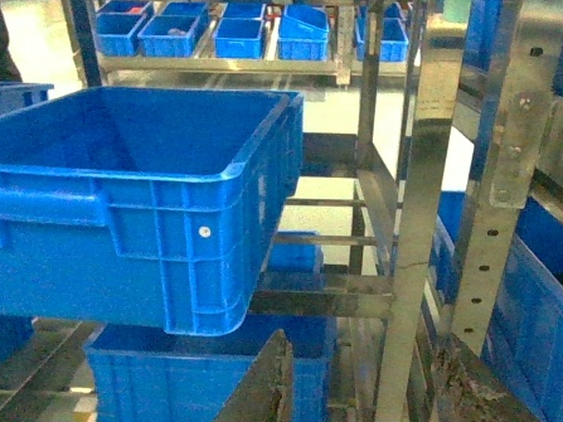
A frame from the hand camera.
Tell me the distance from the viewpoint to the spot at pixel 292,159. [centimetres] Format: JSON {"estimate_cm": 88.4}
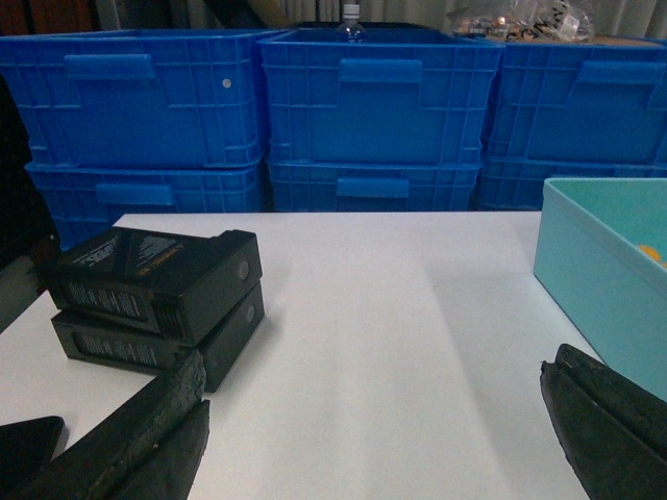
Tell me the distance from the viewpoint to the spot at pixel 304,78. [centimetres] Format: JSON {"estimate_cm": 53.2}
